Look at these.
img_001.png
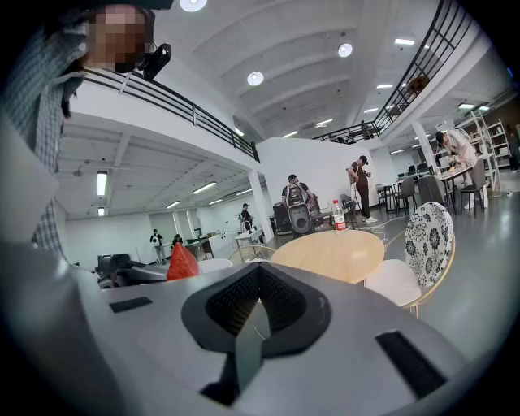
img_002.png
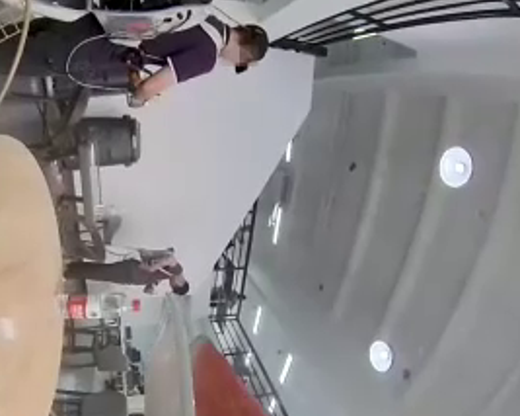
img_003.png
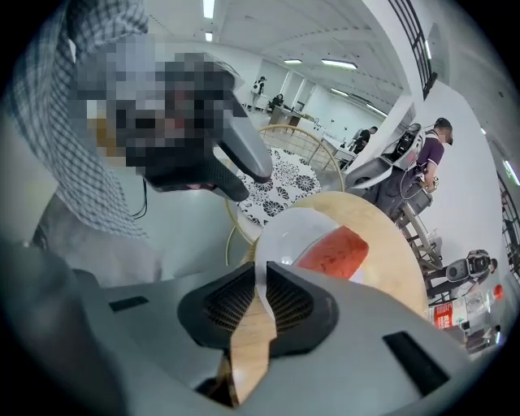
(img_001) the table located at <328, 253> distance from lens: 52 cm
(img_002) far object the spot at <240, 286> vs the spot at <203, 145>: The spot at <240, 286>
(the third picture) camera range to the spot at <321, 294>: 5 cm
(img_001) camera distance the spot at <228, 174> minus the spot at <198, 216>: -160 cm
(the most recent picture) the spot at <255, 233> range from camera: 39 cm
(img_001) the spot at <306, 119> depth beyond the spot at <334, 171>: 177 cm
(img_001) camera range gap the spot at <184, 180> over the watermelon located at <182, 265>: 317 cm
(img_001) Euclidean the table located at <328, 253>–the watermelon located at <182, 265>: 59 cm
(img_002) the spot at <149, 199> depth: 366 cm
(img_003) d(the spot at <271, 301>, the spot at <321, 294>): 6 cm
